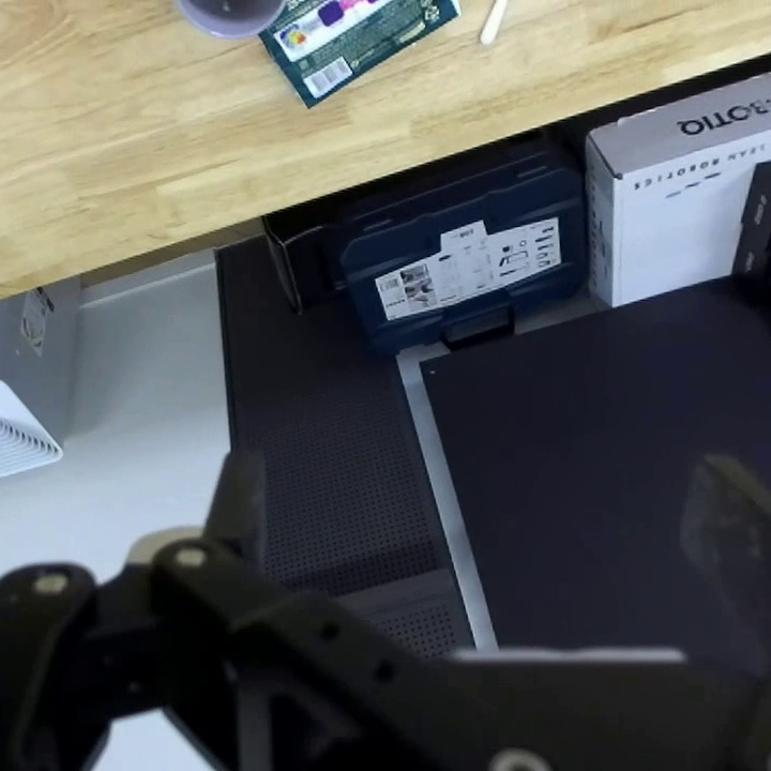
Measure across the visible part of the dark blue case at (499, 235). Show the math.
Physical size: about 37.6 cm
Edges: (352, 299), (582, 200)
Apparent size = sqrt((582 - 352)^2 + (299 - 200)^2) = 250 px
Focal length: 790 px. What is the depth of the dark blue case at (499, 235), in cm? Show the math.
Depth = focal length * physical size / apparent size = 790 * 37.6 / 250 = 118.8 cm
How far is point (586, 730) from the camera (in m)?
0.084
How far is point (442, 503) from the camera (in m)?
1.187
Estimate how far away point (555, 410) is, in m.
1.177
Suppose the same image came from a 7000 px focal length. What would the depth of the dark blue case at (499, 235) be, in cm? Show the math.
Depth = focal length * physical size / apparent size = 7000 * 37.6 / 250 = 1052.8 cm
